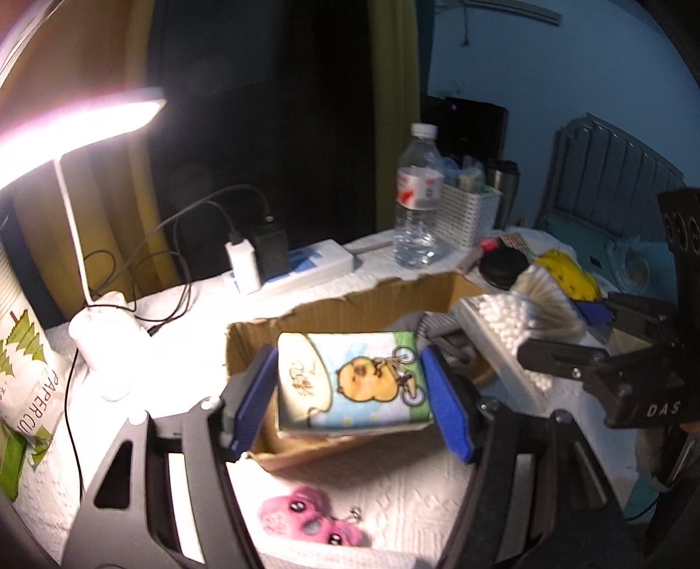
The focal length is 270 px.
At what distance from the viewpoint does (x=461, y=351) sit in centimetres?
22.9

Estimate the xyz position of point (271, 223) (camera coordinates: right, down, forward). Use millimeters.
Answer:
(-98, -77, 333)

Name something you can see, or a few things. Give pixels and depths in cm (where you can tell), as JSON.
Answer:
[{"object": "tissue pack", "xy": [354, 385], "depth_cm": 10.4}, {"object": "pink plush toy", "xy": [311, 523]}]

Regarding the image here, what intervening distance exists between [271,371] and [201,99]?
2.361ft

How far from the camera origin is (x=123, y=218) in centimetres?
34.4

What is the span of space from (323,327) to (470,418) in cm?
20.5

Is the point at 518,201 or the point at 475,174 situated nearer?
the point at 475,174

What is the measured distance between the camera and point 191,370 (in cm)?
25.1

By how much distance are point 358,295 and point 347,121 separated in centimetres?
86.8

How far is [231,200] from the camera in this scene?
0.71 metres

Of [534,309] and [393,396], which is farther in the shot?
[534,309]

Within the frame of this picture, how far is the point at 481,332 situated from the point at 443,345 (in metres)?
0.09

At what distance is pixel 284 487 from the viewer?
16.6 centimetres

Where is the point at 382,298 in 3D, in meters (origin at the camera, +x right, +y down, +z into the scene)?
(0.037, 0.016, 0.278)

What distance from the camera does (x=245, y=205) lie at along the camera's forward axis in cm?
74.8

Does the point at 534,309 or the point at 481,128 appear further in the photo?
the point at 481,128

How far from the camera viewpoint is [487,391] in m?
0.24

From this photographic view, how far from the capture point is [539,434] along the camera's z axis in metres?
0.06
